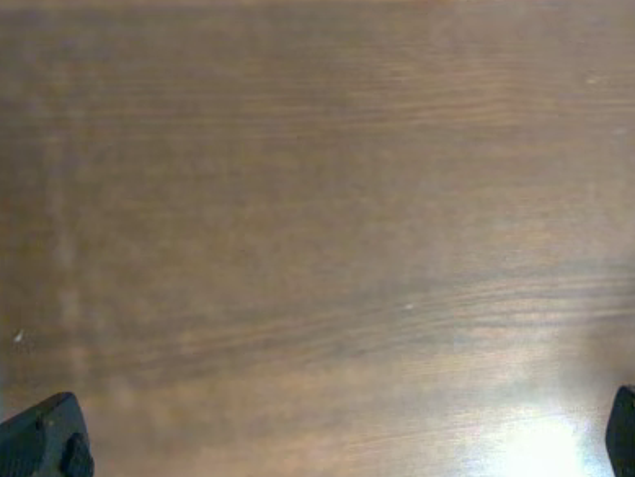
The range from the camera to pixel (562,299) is 0.413 m.
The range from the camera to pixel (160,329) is 0.383 m.
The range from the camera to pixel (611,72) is 0.431 m.
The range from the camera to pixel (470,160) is 0.414 m.
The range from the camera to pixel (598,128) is 0.426 m.
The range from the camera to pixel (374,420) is 0.392 m.
